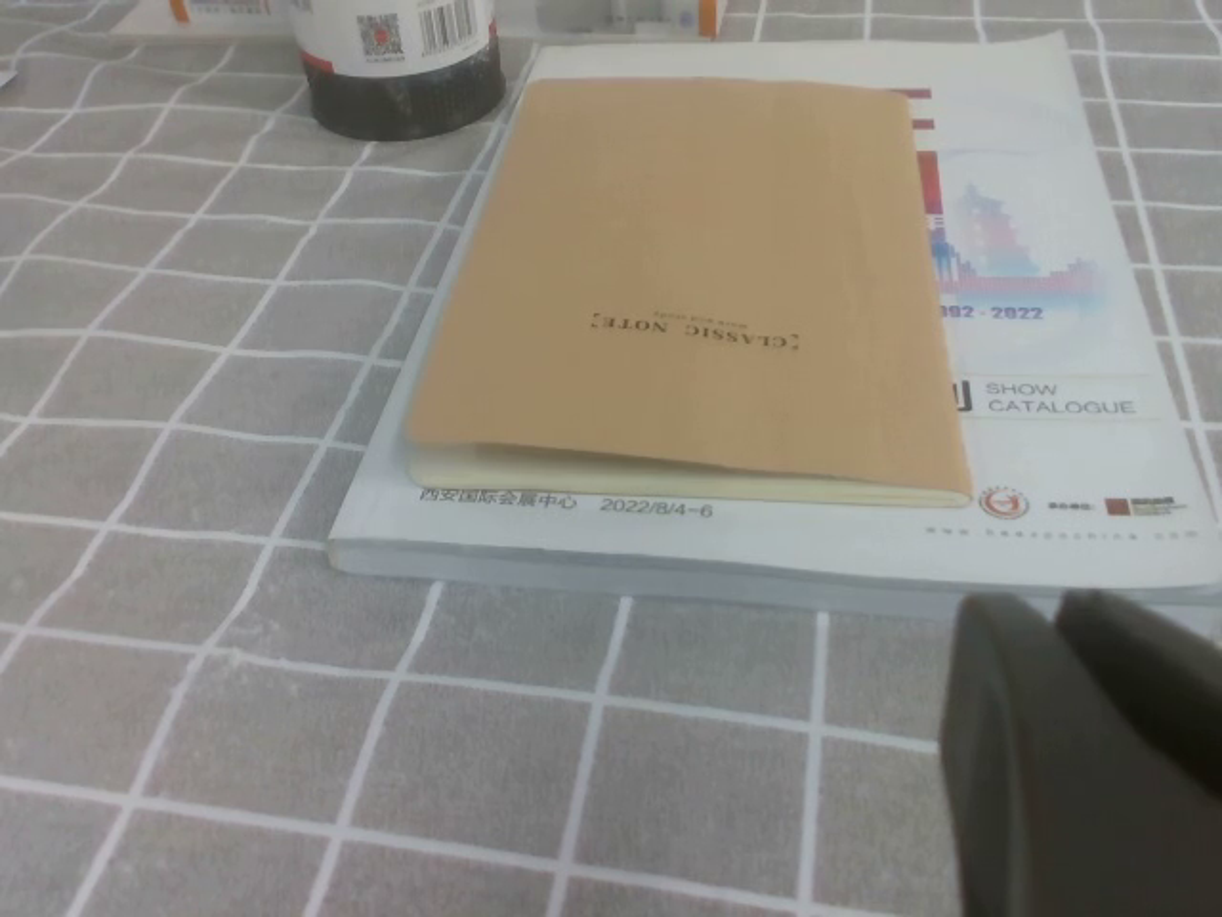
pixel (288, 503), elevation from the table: 0 centimeters
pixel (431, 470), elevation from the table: 2 centimeters
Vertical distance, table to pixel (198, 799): 0 centimeters
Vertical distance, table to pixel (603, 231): 3 centimeters
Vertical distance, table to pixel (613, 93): 3 centimeters
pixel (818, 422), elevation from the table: 2 centimeters
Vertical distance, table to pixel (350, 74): 3 centimeters
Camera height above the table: 22 centimeters
